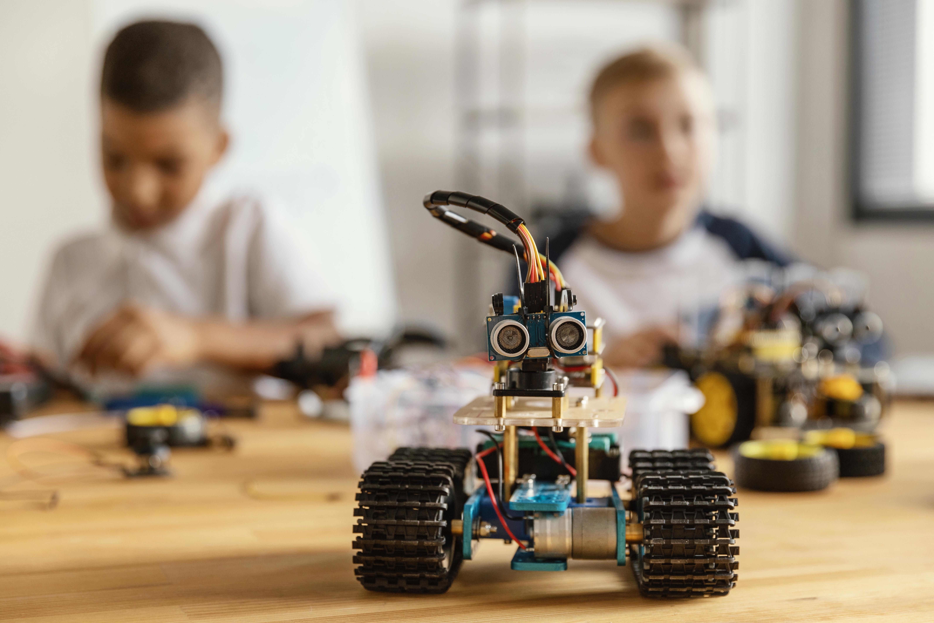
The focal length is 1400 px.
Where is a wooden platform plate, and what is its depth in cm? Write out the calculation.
Pixel: (542, 413)
Edges: (454, 415), (624, 411)
Apparent span = √((624 − 454)² + (415 − 411)²) = 170 px
True span ≈ 7.2 cm
Distance from the camera = focal length × true span / apparent span = 1400 × 7.2 / 170 = 59.3 cm
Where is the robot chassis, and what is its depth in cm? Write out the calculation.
Pixel: (538, 473)
Edges: (426, 207), (723, 594)
Apparent span = √((723 − 426)² + (594 − 207)²) = 488 px
True span ≈ 20.5 cm
Distance from the camera = focal length × true span / apparent span = 1400 × 20.5 / 488 = 58.8 cm
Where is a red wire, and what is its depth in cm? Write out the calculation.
Pixel: (494, 495)
Edges: (479, 452), (522, 548)
Apparent span = √((522 − 479)² + (548 − 452)²) = 105 px
True span ≈ 4.7 cm
Distance from the camera = focal length × true span / apparent span = 1400 × 4.7 / 105 = 62.7 cm
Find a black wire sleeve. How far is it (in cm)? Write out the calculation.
Pixel: (473, 205)
Edges: (425, 195), (524, 221)
Apparent span = √((524 − 425)² + (221 − 195)²) = 102 px
True span ≈ 4.3 cm
Distance from the camera = focal length × true span / apparent span = 1400 × 4.3 / 102 = 59.0 cm
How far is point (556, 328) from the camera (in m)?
0.575
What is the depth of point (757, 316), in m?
0.906
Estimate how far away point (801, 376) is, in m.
0.882
